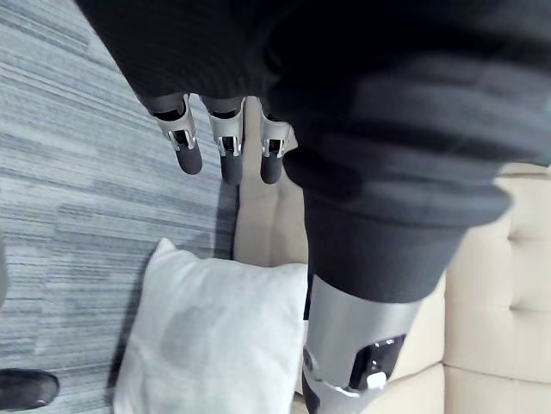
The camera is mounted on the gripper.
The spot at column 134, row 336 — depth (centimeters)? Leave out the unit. 52.4
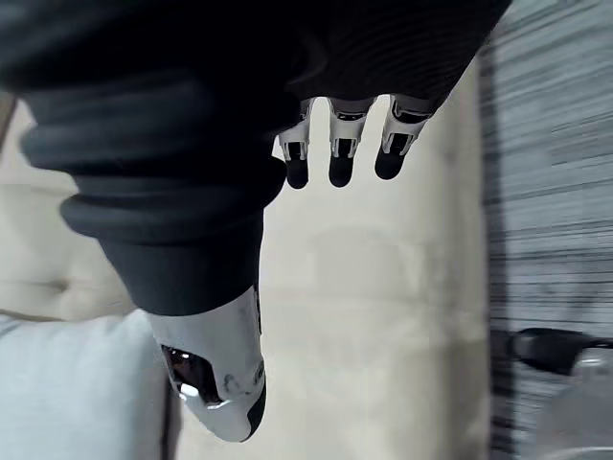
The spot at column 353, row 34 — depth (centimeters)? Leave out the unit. 6.0
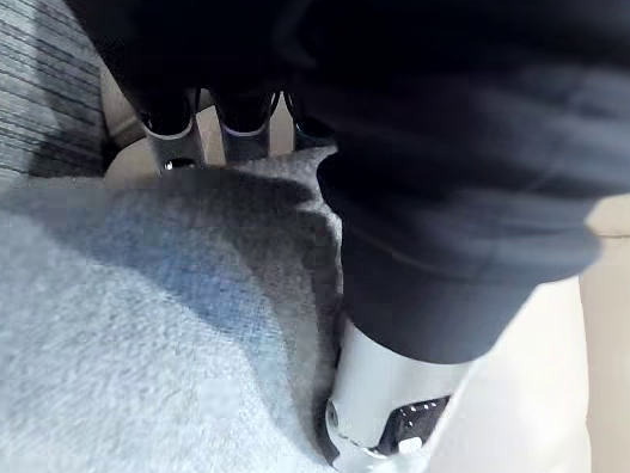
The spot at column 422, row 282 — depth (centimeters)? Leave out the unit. 7.7
